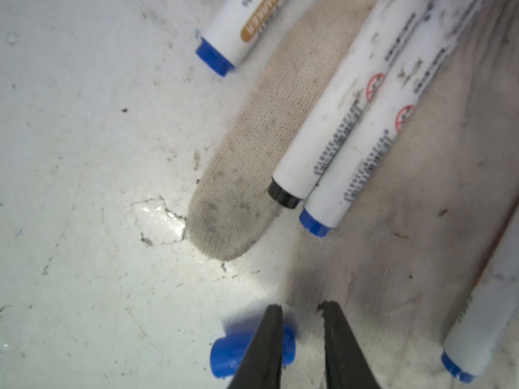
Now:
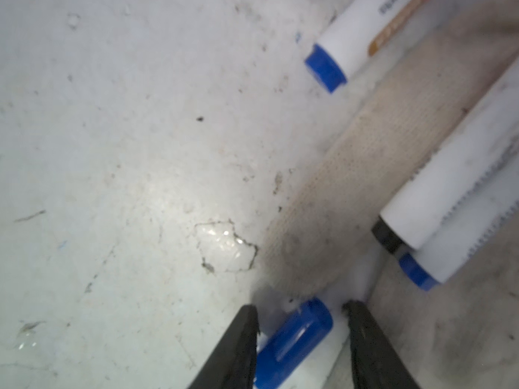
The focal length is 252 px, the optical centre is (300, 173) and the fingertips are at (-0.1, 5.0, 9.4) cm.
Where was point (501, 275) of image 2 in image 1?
[392, 220]
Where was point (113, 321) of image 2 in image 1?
[69, 299]
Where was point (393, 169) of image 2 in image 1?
[286, 136]
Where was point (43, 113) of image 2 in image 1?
out of view
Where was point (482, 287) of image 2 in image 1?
[379, 234]
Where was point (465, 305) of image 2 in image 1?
[369, 252]
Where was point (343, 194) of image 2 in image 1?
[248, 162]
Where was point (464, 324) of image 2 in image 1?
[371, 270]
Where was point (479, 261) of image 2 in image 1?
[371, 210]
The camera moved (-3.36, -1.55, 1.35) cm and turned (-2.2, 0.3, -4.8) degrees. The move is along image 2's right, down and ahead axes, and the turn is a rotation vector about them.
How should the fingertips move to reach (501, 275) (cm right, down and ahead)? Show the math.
In image 1: (392, 220)
Lens distortion: small
With the camera's turn undone = (392, 220) rotated by (2.2, -0.3, 4.8) degrees = (386, 217)
Shift in x = 386 - 501 = -115 px
Pixels from centre = 386 - 300 = 86 px
Depth = (focal length × move right - pixels from centre × move ahead) / shift = (252 × (-3.36) - 86 × 1.35) / (-115) = (-846.72 - 116.1) / (-115) = -962.82 / (-115) = 8.4 cm
Right of the camera ≈ 6.7 cm
Down from the camera ≈ 3.2 cm
From the fingertips = (right, down, depth) - fingertips = (6.7, 3.2, 8.4) - (-0.1, 5.0, 9.4) = (6.8, -1.8, -1.0) cm
Between the fingers? no
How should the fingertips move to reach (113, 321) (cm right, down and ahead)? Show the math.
In image 1: (69, 299)
Lens distortion: small
With the camera's turn undone = (69, 299) rotated by (2.2, -0.3, 4.8) degrees = (61, 268)
Shift in y = 268 - 321 = -53 px
Pixels from centre = 268 - 173 = 95 px
Depth = (focal length × move down - pixels from centre × move ahead) / shift = (252 × (-1.55) - 95 × 1.35) / (-53) = (-390.6 - 128.25) / (-53) = -518.85 / (-53) = 9.8 cm
Right of the camera ≈ -7.3 cm
Down from the camera ≈ 5.4 cm
From the fingertips = (right, down, depth) - fingertips = (-7.3, 5.4, 9.8) - (-0.1, 5.0, 9.4) = (-7.2, 0.4, 0.4) cm
Between the fingers? no
